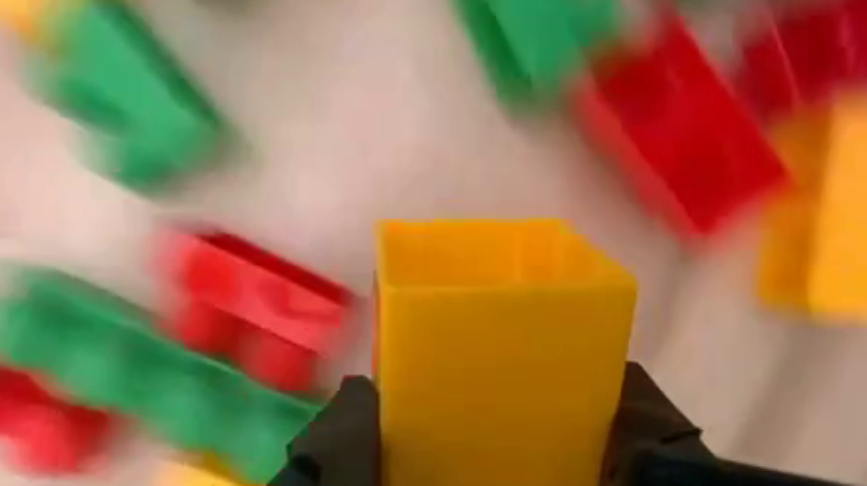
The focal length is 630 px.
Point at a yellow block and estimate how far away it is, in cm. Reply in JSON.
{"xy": [500, 371], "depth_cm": 8.3}
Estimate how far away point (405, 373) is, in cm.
8.5
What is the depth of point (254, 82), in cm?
22.6
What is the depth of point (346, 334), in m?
0.234
